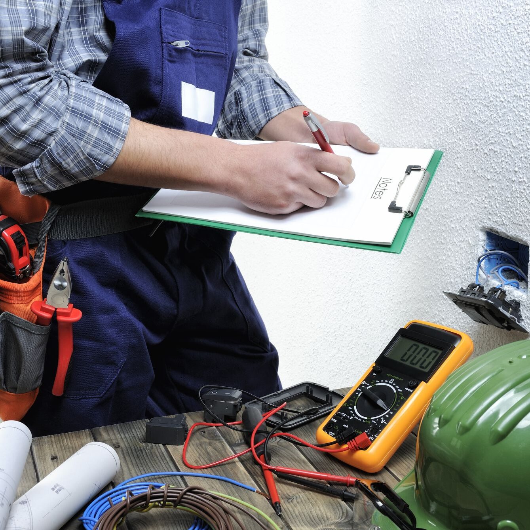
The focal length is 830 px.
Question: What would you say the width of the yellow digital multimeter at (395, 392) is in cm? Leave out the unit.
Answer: 7.4

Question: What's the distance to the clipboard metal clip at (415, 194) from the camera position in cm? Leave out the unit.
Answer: 85.4

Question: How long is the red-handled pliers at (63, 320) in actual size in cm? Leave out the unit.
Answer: 15.2

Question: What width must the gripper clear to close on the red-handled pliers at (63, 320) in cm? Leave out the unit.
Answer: 4.9

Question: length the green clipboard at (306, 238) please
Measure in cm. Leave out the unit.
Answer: 28.5

